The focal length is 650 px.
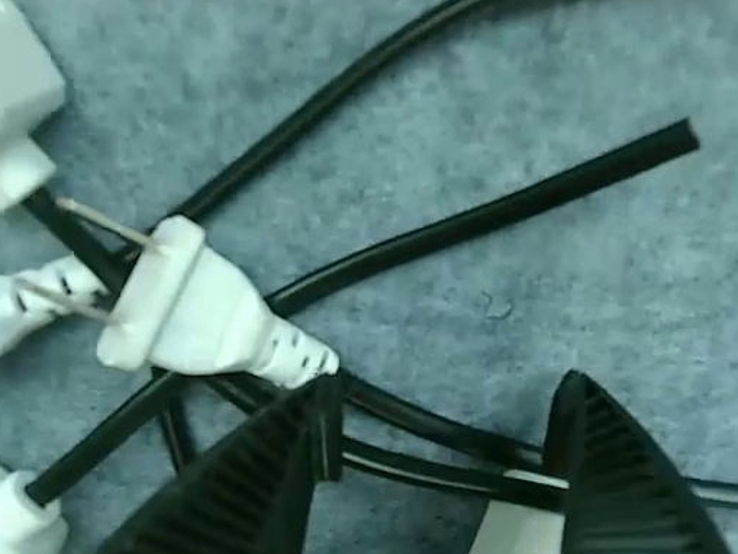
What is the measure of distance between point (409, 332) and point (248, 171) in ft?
0.169

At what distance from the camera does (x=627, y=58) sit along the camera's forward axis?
0.133 meters

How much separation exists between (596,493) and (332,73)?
9.2 centimetres

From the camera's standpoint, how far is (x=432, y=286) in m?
0.149

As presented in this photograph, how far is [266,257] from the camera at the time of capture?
0.146m

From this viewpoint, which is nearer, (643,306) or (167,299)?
(167,299)

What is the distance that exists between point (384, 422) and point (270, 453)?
0.168 feet

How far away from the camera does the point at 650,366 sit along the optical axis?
155 mm

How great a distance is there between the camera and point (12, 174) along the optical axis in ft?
0.392

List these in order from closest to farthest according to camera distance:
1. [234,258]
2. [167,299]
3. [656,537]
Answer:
[656,537] → [167,299] → [234,258]

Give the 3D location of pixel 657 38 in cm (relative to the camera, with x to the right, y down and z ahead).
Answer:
(5.9, -4.9, 13.2)

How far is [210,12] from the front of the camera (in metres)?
0.129

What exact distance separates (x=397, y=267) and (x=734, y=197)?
7.6 centimetres

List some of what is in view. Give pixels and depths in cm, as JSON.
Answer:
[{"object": "white two-prong plug", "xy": [195, 315], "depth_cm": 12.9}]

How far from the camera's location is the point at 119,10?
0.129 meters

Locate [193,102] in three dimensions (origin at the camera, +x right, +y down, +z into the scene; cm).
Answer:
(-3.6, -3.6, 13.5)

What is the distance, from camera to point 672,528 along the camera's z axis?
3.36 inches

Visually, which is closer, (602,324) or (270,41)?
(270,41)
